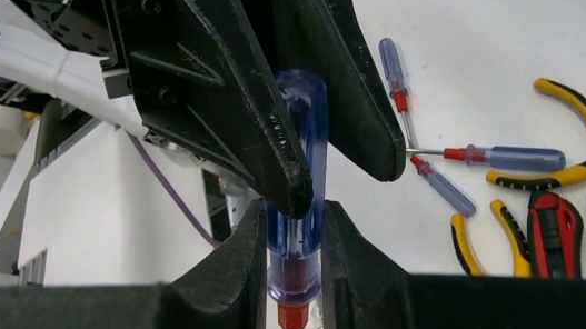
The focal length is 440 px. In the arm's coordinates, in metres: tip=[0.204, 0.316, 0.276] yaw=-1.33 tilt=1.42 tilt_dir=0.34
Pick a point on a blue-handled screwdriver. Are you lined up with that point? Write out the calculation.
Blue-handled screwdriver: at (296, 259)
Going straight down, the gripper lands at: (294, 210)
Gap right in the picture ≈ 0.001 m
Gap up in the picture ≈ -0.017 m
Picture right, in the arm's axes = (cos(yaw), sin(yaw)) = (cos(-1.33), sin(-1.33)) = (0.238, -0.971)
Picture up, in the arm's axes = (-sin(yaw), cos(yaw)) = (0.971, 0.238)
Move = gap right · picture right + gap up · picture up = 0.001 · (0.238, -0.971) + (-0.017) · (0.971, 0.238) = (-0.016, -0.005) m
New position = tip + move = (0.204, 0.316) + (-0.016, -0.005) = (0.188, 0.311) m
Length of the move = √((-0.016)² + (-0.005)²) = 0.017 m
Lined up (within 0.02 m)? 0.017 < 0.02, so yes
